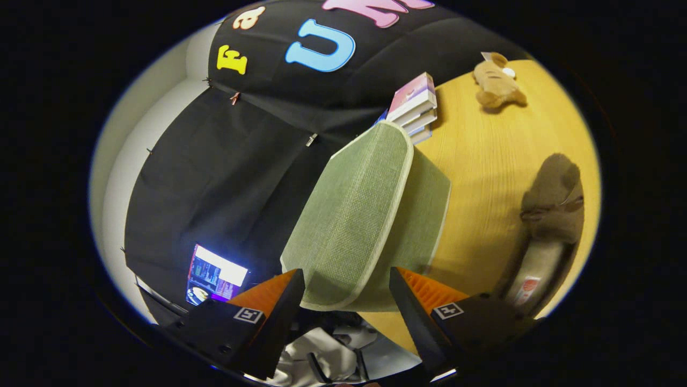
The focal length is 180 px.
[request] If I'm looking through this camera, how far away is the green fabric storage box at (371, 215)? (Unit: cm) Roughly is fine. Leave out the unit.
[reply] 16
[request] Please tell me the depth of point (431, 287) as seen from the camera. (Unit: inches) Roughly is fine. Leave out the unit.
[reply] 4
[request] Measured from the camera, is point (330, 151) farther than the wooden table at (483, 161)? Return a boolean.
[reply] true
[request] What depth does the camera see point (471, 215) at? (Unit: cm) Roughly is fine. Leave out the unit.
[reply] 22
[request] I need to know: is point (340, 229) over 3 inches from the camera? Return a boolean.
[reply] true
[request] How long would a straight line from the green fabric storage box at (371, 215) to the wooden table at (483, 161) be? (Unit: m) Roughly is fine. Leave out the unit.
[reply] 0.24
